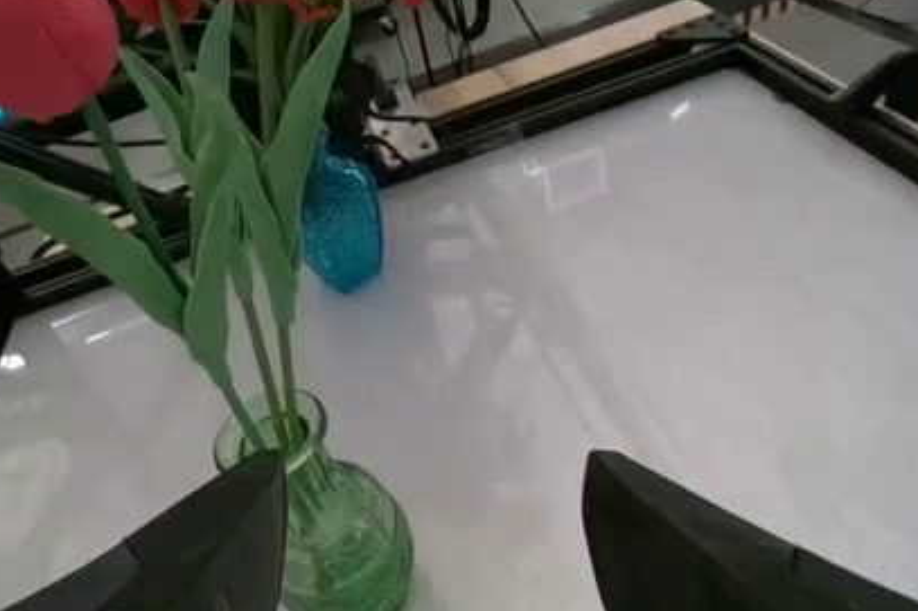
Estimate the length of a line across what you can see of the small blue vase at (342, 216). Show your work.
Real size ≈ 10.4 cm
Edge pixels: (342, 156), (342, 291)
Size in pixels = 291 − 156 = 135 px
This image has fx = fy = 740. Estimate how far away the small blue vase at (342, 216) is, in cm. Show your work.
Depth = focal length × real size / size in pixels = 740 × 10.4 / 135 = 57.0 cm
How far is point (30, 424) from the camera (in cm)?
59.5
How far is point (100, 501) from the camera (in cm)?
50.6
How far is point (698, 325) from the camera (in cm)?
46.1
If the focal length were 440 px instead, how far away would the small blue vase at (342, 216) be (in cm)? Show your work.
Depth = focal length × real size / size in pixels = 440 × 10.4 / 135 = 33.9 cm
